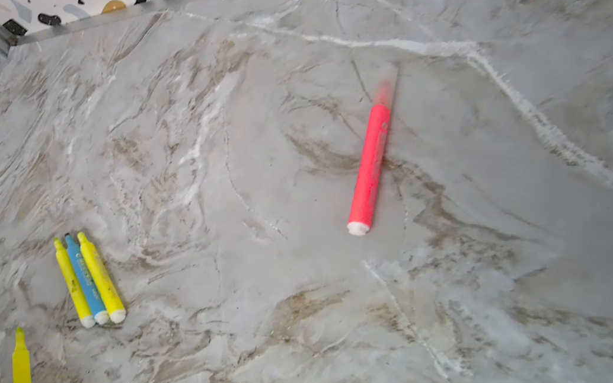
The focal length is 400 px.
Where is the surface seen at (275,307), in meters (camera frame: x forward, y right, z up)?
(0.310, -0.025, -0.085)

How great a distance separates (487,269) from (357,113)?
0.15 metres

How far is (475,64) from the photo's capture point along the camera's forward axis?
1.152ft

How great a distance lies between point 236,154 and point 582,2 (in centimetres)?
26.4

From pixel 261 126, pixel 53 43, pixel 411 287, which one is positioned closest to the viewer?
pixel 411 287

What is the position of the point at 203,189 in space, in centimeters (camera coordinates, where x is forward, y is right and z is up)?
(38.0, -10.1, 0.2)

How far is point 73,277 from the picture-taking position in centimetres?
36.9

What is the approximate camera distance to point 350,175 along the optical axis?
341 mm

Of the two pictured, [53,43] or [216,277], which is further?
[53,43]

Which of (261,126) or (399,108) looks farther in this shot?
(261,126)

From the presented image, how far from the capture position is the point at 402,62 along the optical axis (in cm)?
37.2

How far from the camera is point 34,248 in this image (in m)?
0.42

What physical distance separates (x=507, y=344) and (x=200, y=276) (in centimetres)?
22.4

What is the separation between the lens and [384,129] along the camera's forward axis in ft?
1.11

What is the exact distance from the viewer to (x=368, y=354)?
0.28 m

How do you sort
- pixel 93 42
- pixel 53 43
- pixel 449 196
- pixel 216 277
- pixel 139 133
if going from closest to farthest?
pixel 449 196
pixel 216 277
pixel 139 133
pixel 93 42
pixel 53 43

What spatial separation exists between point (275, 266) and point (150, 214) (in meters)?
0.15

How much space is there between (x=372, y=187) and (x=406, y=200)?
0.03 meters

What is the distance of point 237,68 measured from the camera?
43.2 cm

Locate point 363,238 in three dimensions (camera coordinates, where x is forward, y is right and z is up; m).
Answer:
(0.315, 0.039, -0.034)

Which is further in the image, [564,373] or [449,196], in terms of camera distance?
[449,196]

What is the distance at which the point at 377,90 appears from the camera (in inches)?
14.24

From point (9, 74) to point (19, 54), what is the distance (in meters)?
0.04
